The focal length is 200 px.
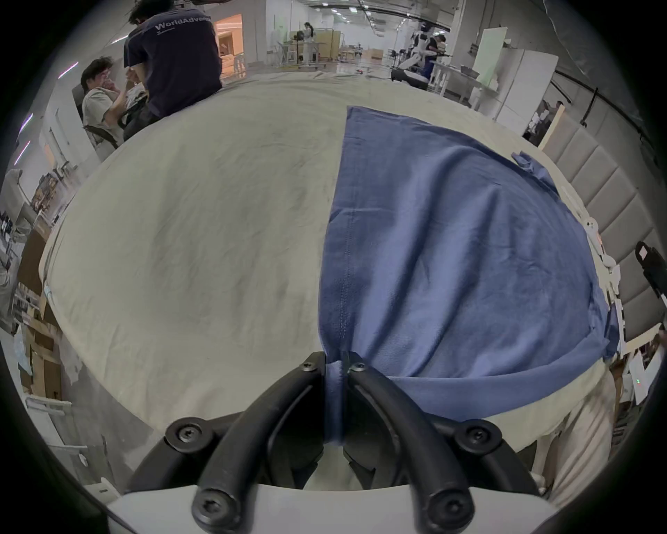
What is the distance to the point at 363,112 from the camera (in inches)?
12.09

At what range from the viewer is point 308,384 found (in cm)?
7.6

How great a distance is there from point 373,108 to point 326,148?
238 mm

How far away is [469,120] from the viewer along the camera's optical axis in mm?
453

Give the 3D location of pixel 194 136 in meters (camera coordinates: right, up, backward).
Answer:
(-0.271, 0.255, -0.264)

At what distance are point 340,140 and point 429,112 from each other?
374 mm

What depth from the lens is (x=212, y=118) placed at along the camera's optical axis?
12.03 inches

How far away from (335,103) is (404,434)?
503 millimetres

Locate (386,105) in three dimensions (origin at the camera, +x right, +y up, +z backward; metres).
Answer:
(0.126, 0.392, -0.362)

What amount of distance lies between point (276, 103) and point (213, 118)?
0.147 m

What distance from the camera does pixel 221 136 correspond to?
0.827 ft

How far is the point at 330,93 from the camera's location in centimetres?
38.5

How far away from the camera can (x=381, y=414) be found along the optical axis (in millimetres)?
58

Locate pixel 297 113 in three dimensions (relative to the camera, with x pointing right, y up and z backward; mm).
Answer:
(-67, 287, -292)

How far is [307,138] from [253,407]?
30.0cm

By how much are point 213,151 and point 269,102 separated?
0.240 m

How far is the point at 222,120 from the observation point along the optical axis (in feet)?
0.951

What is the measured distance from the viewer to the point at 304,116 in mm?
285
